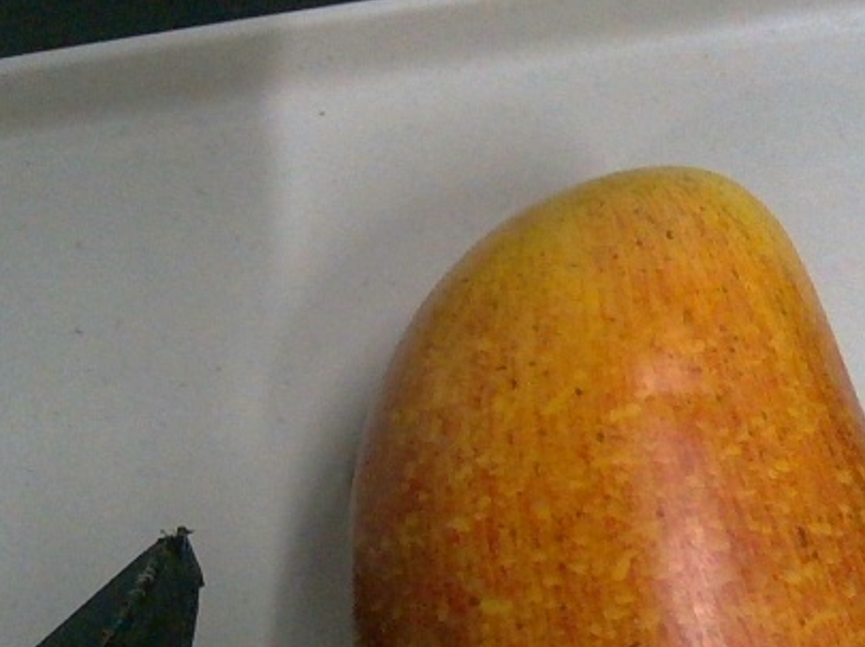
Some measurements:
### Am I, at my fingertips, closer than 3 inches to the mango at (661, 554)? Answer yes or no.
Yes

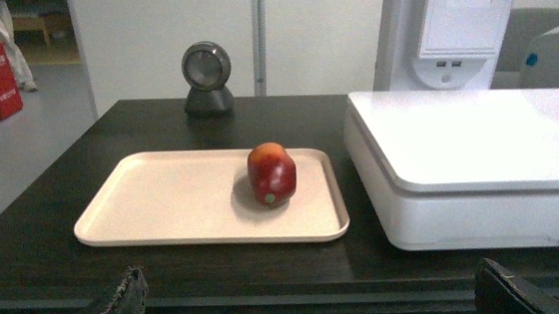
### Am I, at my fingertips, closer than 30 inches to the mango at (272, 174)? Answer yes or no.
Yes

